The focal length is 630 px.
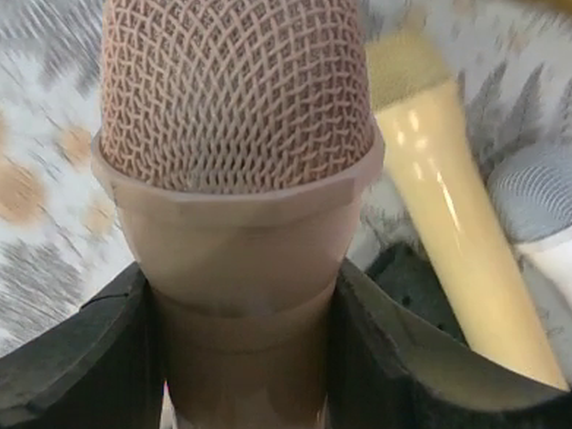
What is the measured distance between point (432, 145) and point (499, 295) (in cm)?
7.0

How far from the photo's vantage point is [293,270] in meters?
0.101

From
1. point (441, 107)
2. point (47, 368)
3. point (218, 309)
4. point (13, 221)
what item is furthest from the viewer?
point (13, 221)

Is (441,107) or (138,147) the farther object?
(441,107)

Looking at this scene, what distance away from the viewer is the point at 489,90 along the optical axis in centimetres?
31.0

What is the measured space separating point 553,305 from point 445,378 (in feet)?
0.880

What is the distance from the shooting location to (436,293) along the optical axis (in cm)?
29.5

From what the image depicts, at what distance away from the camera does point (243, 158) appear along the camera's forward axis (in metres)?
0.090

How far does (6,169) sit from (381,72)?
0.609 feet

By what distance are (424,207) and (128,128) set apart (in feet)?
0.665

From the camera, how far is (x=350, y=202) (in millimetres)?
100

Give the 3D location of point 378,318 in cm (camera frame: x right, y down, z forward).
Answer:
(1.4, 1.6, 10.1)

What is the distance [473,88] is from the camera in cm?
31.0

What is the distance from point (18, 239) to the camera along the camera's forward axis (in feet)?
1.008

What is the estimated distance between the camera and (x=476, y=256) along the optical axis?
0.902 ft

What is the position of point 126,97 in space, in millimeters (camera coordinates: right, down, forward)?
(-24, -17, 91)

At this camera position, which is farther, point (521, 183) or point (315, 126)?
point (521, 183)
